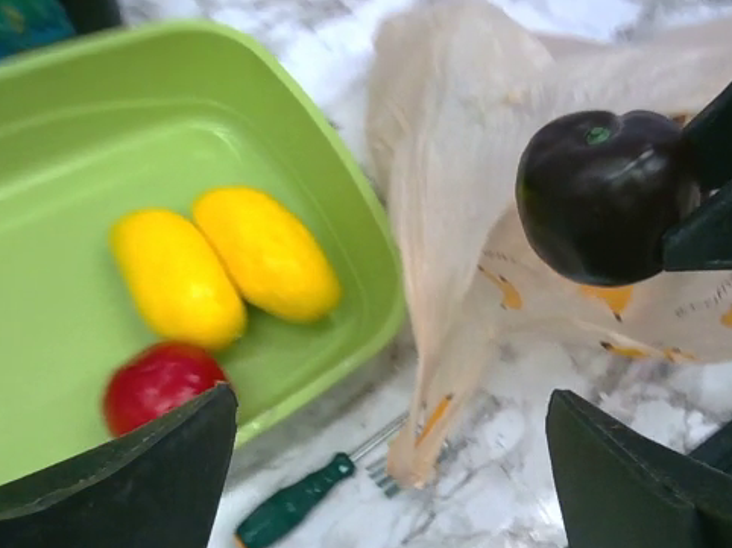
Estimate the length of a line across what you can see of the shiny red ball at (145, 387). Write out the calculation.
True size: about 6.5 cm
Edge pixels: (104, 411), (207, 353)
Apparent size = sqrt((207 - 104)^2 + (411 - 353)^2) = 118 px
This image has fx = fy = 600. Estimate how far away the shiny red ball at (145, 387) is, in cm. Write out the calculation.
Distance from the camera = focal length * true size / apparent size = 600 * 6.5 / 118 = 33.1 cm
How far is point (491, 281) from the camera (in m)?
0.45
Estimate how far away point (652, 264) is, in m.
0.20
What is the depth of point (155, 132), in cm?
45.5
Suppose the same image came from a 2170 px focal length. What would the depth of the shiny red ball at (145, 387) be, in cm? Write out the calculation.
Distance from the camera = focal length * true size / apparent size = 2170 * 6.5 / 118 = 119.5 cm
